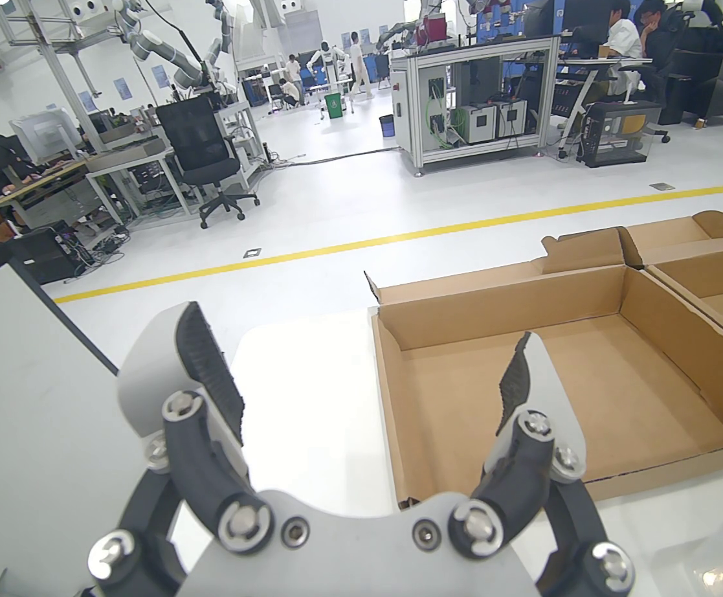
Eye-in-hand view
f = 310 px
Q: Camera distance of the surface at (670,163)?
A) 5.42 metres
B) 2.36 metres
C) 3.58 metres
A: B
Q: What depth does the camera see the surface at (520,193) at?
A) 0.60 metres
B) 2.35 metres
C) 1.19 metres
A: B
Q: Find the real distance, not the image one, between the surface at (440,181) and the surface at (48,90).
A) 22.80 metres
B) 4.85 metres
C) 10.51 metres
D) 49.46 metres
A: B
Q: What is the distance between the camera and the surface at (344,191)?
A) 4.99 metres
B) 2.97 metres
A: B
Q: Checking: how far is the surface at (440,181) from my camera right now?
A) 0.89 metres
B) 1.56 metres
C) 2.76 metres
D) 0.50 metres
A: C
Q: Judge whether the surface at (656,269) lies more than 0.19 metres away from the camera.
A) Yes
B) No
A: A
